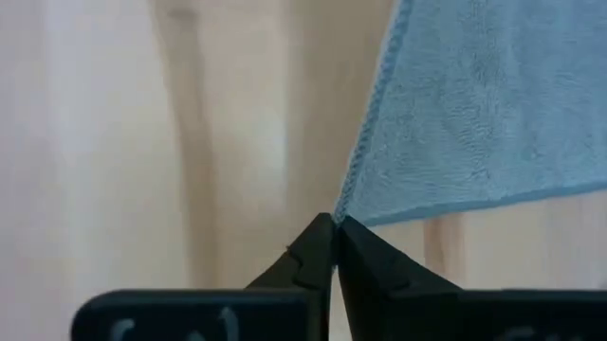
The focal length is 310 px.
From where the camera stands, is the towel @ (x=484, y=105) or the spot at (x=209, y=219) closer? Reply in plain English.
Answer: Out of the towel @ (x=484, y=105) and the spot at (x=209, y=219), closest to the camera is the spot at (x=209, y=219).
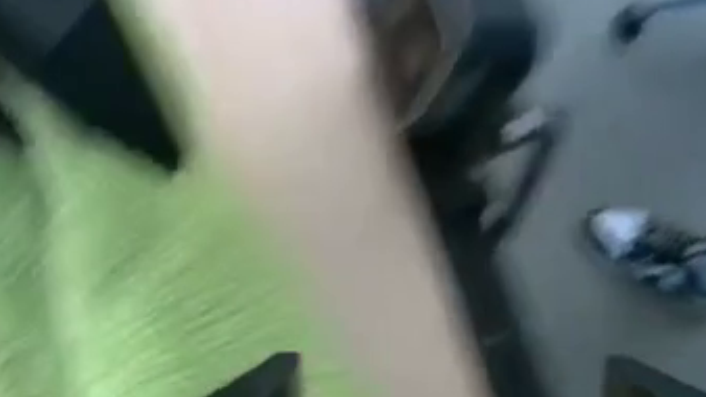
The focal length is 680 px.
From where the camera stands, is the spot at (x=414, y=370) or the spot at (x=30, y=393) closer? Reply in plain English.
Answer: Out of the spot at (x=414, y=370) and the spot at (x=30, y=393), closest to the camera is the spot at (x=30, y=393).
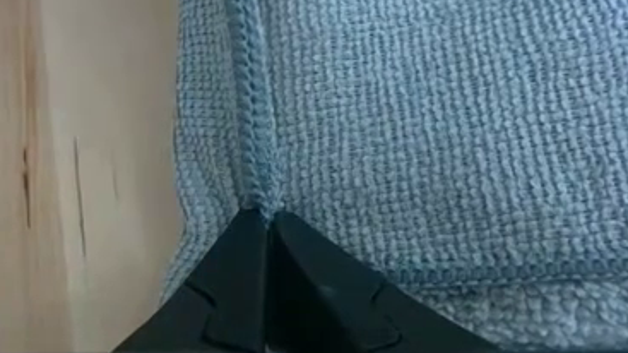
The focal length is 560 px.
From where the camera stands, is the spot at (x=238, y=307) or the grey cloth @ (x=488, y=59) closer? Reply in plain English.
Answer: Out of the spot at (x=238, y=307) and the grey cloth @ (x=488, y=59), closest to the camera is the spot at (x=238, y=307).
